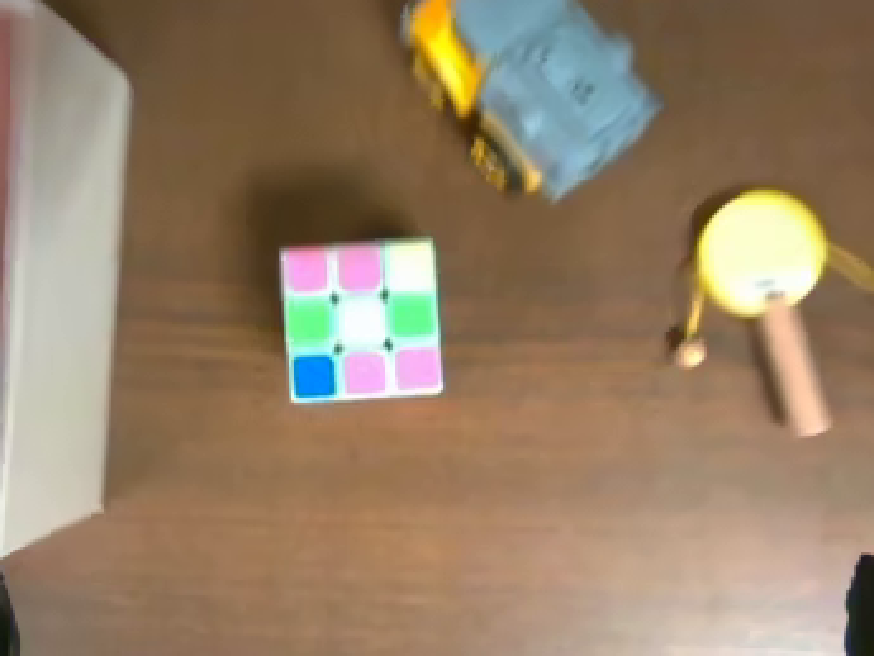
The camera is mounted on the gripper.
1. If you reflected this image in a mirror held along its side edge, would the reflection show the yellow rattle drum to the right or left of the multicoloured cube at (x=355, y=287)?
left
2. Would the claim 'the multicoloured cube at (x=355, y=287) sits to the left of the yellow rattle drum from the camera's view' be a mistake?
no
